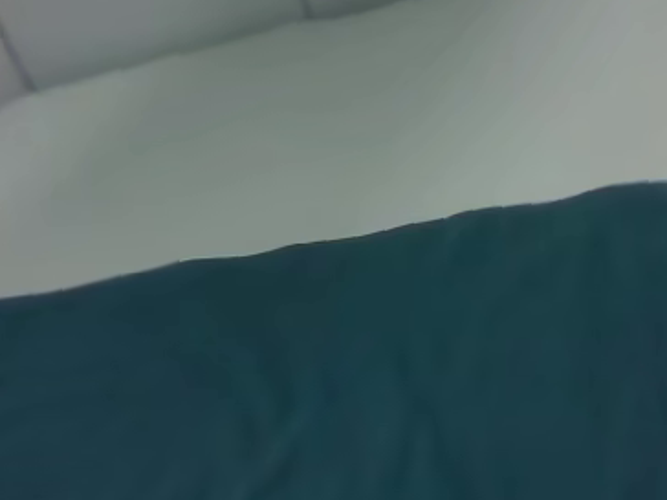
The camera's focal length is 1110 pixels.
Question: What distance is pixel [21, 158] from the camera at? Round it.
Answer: 39 in.

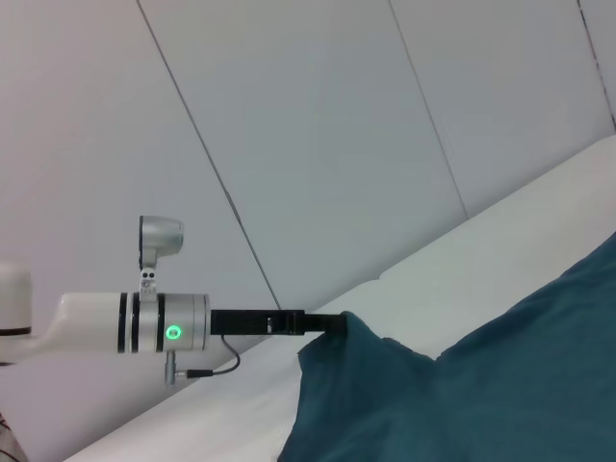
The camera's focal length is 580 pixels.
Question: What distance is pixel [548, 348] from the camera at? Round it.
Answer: 21 in.

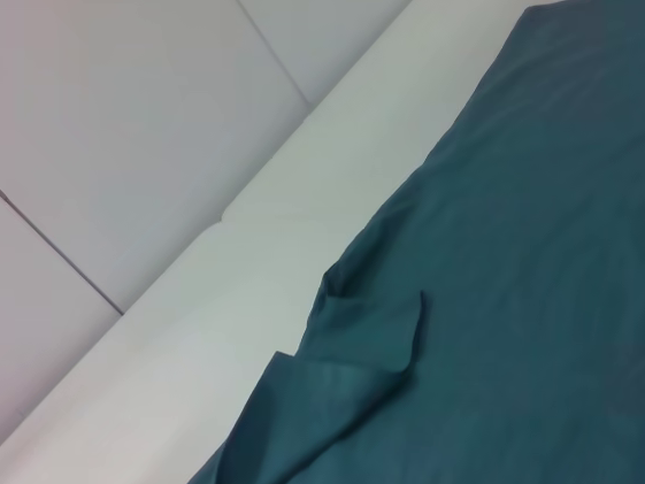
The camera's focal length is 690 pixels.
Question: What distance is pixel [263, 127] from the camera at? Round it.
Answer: 36 in.

